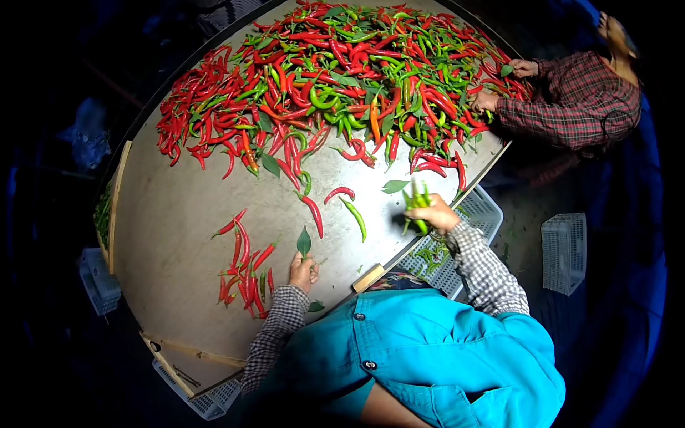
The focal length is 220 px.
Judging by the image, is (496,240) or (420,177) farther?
(496,240)

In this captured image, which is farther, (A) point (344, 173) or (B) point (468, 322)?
(A) point (344, 173)

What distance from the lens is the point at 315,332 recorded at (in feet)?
0.86

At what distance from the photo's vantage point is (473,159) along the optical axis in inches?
22.65

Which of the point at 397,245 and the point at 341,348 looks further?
the point at 397,245

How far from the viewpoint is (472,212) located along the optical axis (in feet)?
4.06

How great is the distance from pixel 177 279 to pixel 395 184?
805 millimetres

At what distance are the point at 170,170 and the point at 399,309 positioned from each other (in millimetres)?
868

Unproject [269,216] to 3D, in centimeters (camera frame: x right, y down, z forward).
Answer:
(-20.9, -0.1, 59.4)

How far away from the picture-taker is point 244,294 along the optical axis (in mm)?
572

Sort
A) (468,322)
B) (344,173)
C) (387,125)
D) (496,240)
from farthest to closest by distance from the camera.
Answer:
(496,240)
(344,173)
(387,125)
(468,322)

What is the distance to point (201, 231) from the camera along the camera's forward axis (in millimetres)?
610

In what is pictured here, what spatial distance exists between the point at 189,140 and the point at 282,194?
457mm

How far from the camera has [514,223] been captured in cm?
132.9

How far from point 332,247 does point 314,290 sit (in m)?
0.14

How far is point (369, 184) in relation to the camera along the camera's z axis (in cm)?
59.8

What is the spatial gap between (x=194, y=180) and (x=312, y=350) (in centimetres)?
67.6

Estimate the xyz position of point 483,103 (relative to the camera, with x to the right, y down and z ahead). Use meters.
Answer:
(0.411, -0.335, 0.486)

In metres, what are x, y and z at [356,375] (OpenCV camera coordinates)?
(0.012, 0.160, 0.179)

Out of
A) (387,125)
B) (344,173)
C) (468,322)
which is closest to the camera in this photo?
(468,322)

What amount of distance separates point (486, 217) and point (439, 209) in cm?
96.9

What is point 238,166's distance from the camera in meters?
0.61

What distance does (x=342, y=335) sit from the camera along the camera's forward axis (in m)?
0.25
